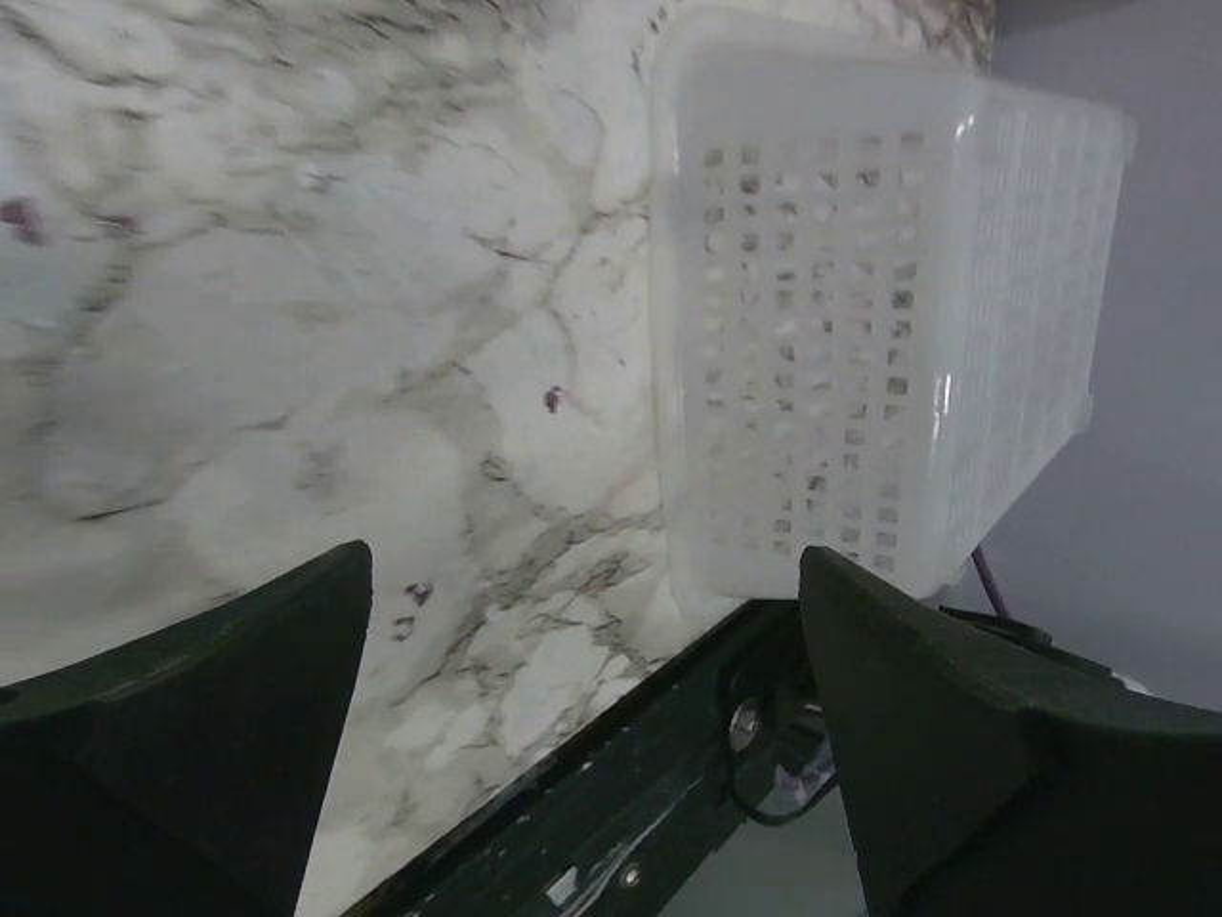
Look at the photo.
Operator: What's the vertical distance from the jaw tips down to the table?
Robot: approximately 9.1 cm
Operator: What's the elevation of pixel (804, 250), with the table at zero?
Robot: approximately 5.0 cm
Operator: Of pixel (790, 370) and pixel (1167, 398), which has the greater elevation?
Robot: pixel (1167, 398)
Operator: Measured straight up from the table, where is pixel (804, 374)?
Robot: approximately 5.2 cm
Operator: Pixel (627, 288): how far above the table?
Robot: approximately 0.0 cm
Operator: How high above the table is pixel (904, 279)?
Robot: approximately 8.5 cm
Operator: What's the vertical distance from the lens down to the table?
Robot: approximately 18.8 cm
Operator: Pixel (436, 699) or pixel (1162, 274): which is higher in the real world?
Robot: pixel (1162, 274)
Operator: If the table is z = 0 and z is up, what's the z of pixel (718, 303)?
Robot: approximately 1.7 cm
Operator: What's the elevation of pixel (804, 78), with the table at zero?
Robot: approximately 4.7 cm
